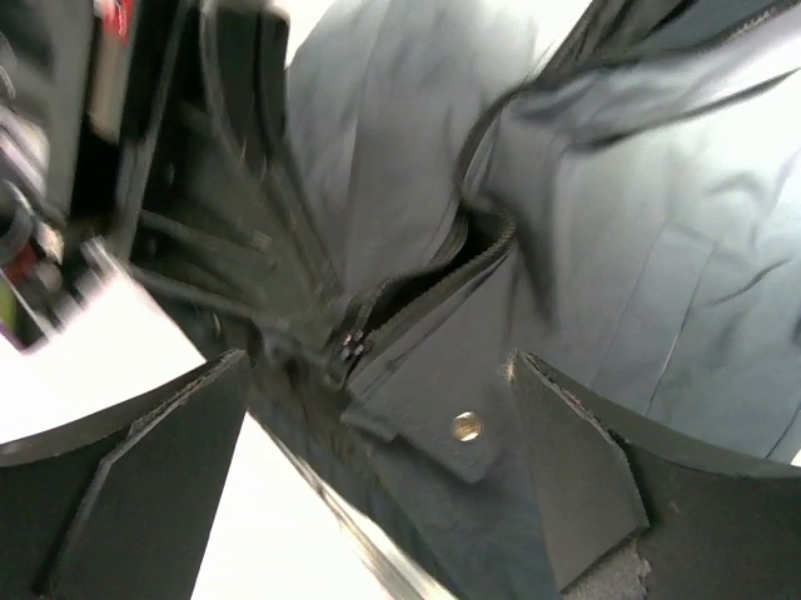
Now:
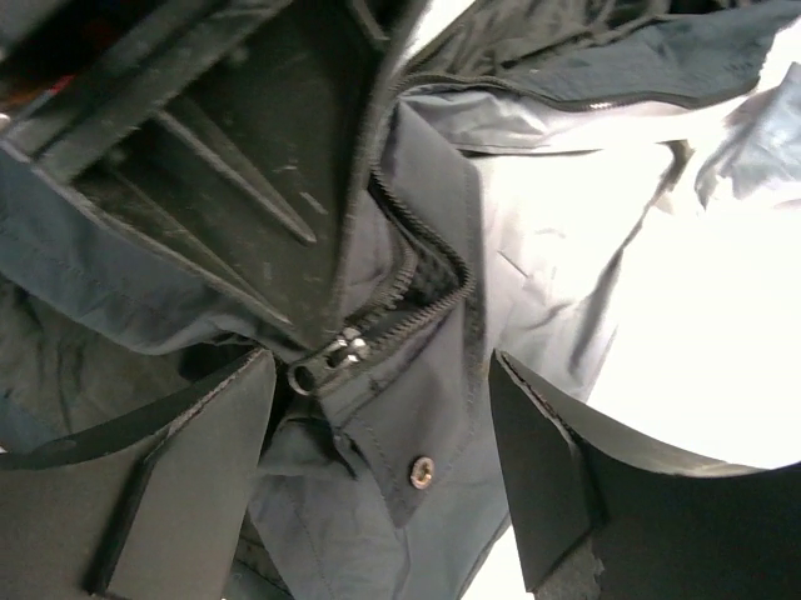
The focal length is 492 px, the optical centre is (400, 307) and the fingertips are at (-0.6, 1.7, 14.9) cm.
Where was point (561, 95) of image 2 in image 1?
[689, 40]
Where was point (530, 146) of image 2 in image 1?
[679, 106]
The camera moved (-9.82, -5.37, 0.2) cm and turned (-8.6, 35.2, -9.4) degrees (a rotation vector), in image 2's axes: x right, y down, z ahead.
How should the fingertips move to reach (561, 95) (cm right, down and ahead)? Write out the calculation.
Match in image 1: (689, 40)
Lens distortion: small
Corrected for the turn = (689, 40) rotated by (8.6, -35.2, 9.4) degrees = (409, 14)
Disparity in x = 409 - 561 = -152 px
Pixels from centre = 409 - 400 = 9 px
Depth = (focal length × move right - pixels from centre × move ahead) / disparity = (492 × (-9.82) - 9 × 0.2) / (-152) = (-4831.44 - 1.8) / (-152) = -4833.24 / (-152) = 31.8 cm
Right of the camera ≈ 10.5 cm
Down from the camera ≈ -13.9 cm
Offset = (right, down, depth) - fingertips = (10.5, -13.9, 31.8) - (-0.6, 1.7, 14.9) = (11.1, -15.6, 16.9) cm
Between the fingers? no
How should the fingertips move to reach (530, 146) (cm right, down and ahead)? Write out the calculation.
Match in image 1: (679, 106)
Lens distortion: small
Corrected for the turn = (679, 106) rotated by (8.6, -35.2, 9.4) degrees = (390, 72)
Disparity in x = 390 - 530 = -140 px
Pixels from centre = 390 - 400 = -10 px
Depth = (focal length × move right - pixels from centre × move ahead) / disparity = (492 × (-9.82) - (-10) × 0.2) / (-140) = (-4831.44 - (-2)) / (-140) = -4829.44 / (-140) = 34.5 cm
Right of the camera = (x - centre x) × depth / focal length = (530 - 400) × 34.5 / 492 = 9.1 cm
Down from the camera = (y - centre y) × depth / focal length = (146 - 307) × 34.5 / 492 = -11.3 cm
Offset = (right, down, depth) - fingertips = (9.1, -11.3, 34.5) - (-0.6, 1.7, 14.9) = (9.7, -13.0, 19.6) cm
Between the fingers? no
